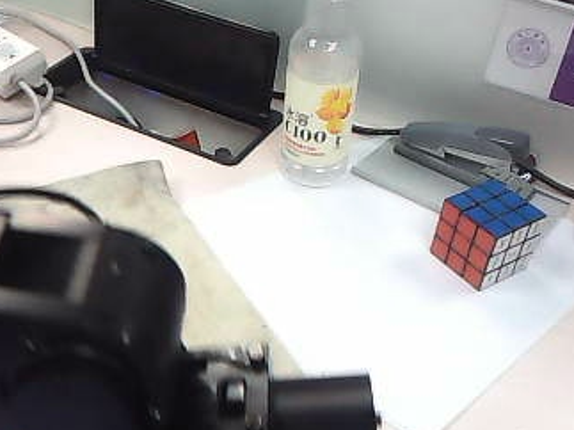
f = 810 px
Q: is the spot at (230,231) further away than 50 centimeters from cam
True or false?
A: true
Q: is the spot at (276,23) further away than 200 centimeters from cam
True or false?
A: false
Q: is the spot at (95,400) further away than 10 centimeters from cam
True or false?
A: true
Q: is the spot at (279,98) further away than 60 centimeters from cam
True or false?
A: true
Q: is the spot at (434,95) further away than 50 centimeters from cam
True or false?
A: true
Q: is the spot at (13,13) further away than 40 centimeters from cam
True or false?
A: true
